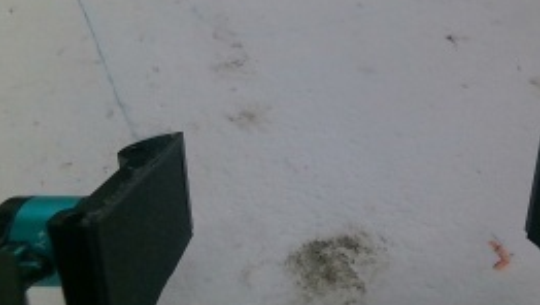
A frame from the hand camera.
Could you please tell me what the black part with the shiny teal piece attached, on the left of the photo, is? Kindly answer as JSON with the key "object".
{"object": "gripper finger"}
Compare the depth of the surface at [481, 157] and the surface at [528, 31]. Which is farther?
the surface at [528, 31]
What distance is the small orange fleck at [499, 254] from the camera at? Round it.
about 0.14m
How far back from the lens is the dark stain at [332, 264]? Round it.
about 0.14m
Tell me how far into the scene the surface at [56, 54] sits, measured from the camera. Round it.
about 0.22m
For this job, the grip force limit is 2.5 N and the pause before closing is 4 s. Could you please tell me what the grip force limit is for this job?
The grip force limit for this job is 2.5 N.
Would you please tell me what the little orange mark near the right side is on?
The little orange mark is on the pale, whitish surface.
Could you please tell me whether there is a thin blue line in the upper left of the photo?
Yes, there is a thin blue line in the upper left of the photo.
